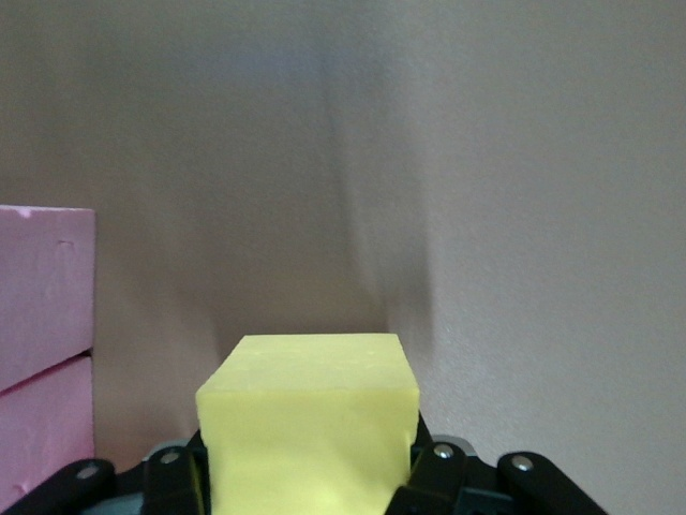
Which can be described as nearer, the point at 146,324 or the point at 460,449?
the point at 460,449

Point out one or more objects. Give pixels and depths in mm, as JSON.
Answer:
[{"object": "yellow cube", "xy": [309, 425], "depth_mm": 113}]

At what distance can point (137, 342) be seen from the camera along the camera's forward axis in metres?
0.191

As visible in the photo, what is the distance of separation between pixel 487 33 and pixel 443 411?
0.166 metres

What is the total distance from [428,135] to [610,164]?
79mm

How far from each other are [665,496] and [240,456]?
0.195m

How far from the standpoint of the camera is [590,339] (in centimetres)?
18.3

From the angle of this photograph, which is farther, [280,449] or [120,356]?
[120,356]

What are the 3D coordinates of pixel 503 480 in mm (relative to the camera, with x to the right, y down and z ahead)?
(39, 55, 103)

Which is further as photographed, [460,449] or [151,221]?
[151,221]

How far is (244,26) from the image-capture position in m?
0.178

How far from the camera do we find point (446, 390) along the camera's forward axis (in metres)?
0.186

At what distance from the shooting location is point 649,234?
0.585ft

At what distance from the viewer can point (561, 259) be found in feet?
0.592

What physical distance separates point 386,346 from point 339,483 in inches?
2.11

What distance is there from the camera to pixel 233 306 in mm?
188

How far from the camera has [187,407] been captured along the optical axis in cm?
19.2

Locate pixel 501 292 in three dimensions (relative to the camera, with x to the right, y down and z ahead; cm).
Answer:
(6.8, 1.5, 18.2)
